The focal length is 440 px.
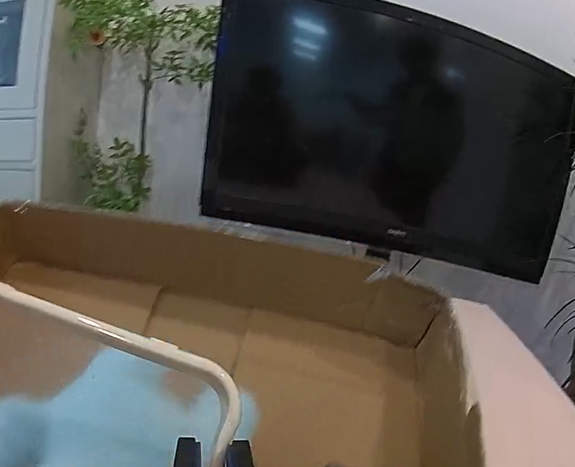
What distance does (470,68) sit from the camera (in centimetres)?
111.4

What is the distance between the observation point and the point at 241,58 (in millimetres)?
1086

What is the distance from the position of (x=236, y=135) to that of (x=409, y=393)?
907 mm

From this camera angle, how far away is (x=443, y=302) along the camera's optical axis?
1.281 feet

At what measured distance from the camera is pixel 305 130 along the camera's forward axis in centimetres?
115.1

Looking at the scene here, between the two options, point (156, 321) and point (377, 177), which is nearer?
point (156, 321)

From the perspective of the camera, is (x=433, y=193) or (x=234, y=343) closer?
(x=234, y=343)

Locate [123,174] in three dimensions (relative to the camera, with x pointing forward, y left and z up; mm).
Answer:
(1347, 517, 207)

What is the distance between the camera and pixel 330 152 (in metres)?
1.17

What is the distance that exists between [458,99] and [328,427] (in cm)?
108.1

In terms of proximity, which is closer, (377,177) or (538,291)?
(377,177)

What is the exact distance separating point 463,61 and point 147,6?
85.7 centimetres

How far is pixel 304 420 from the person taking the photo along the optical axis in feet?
1.04

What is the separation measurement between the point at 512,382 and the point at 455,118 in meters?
0.78

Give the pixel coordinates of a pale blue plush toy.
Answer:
(70, 428)

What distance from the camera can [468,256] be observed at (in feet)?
4.13

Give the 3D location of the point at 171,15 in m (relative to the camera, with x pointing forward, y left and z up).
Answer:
(1.166, 0.303, 0.665)

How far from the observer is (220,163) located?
3.821 ft
